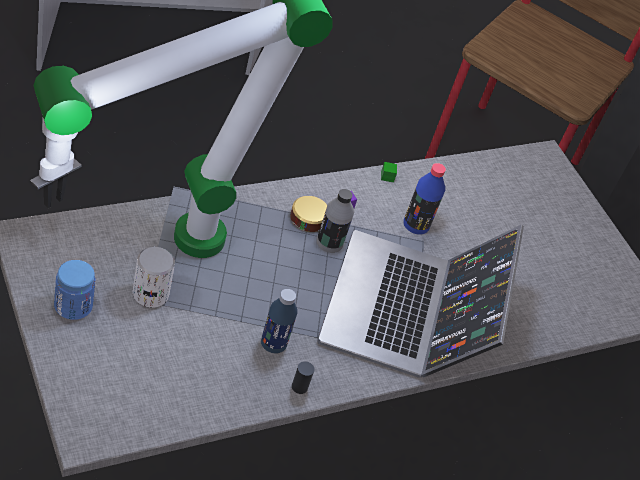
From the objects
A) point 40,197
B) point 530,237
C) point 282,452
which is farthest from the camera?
point 40,197

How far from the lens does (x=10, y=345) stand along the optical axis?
10.022 ft

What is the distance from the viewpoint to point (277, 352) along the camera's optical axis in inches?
92.27

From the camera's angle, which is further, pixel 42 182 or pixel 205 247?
pixel 205 247

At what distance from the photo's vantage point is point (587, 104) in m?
3.499

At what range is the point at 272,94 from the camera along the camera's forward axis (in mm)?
2197

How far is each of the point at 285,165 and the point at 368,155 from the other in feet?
0.966

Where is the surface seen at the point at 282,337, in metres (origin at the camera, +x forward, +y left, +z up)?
(2.307, 0.074, -0.192)

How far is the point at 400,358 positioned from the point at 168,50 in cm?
79.0

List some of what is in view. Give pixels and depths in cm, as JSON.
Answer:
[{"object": "bottle", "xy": [425, 201], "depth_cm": 257.5}, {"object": "laptop", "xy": [420, 303], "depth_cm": 249.7}]

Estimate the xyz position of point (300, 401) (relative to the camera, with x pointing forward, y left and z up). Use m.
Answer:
(2.280, 0.038, -0.315)

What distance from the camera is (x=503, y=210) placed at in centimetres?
276.5

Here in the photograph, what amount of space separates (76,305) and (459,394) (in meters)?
1.353

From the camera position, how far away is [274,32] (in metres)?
2.080

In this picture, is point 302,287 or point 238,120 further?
point 302,287

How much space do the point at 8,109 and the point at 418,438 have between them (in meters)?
1.623

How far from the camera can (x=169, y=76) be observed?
207.0cm

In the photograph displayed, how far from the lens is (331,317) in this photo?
7.938 ft
